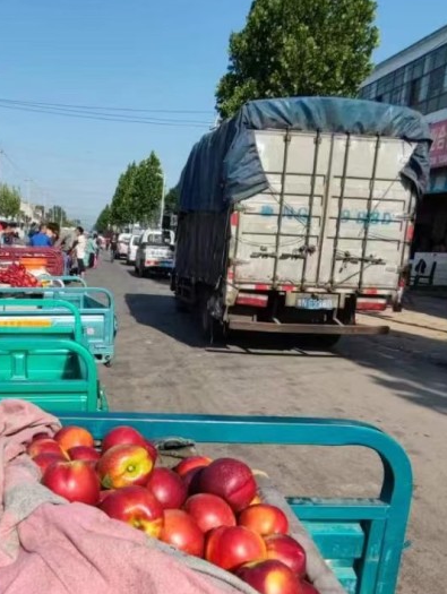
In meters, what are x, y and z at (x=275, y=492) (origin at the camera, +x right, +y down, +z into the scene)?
(0.18, 0.70, 2.11)

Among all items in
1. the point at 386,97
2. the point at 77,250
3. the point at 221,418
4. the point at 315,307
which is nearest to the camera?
the point at 221,418

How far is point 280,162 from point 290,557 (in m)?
8.83

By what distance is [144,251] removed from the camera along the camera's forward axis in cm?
2729

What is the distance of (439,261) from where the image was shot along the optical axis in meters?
24.2

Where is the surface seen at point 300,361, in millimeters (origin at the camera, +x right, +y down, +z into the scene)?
(1250, 1125, 10343)

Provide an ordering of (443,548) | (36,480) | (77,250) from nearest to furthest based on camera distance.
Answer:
(36,480) → (443,548) → (77,250)

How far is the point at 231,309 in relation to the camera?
1038 centimetres

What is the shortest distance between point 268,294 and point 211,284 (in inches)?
53.1

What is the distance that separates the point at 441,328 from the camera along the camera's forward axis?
14288 millimetres

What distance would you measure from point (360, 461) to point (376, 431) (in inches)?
159

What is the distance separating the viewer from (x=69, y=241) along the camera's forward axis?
1864 cm

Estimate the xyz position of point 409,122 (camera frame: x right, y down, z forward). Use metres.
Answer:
(2.88, -2.73, 10.52)

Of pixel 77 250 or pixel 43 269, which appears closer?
pixel 43 269

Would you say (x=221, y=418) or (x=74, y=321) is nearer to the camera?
(x=221, y=418)

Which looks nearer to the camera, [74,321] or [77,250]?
[74,321]

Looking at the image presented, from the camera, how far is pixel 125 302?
17406mm

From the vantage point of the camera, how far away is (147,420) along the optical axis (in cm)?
206

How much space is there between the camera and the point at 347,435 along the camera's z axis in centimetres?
202

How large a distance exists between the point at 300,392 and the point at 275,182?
3.62m

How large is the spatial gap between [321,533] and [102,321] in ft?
17.9

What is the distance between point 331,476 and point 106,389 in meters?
3.40

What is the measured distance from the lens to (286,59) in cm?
1990
